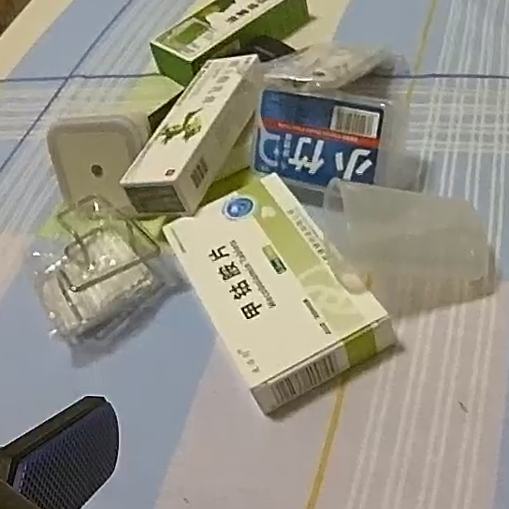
toward the green box seen at [260, 7], the camera-relative depth direction for the cardboard box seen at [254, 259]: farther
the on-screen vertical direction for getting the green box seen at [260, 7] to the cardboard box seen at [254, 259] is down
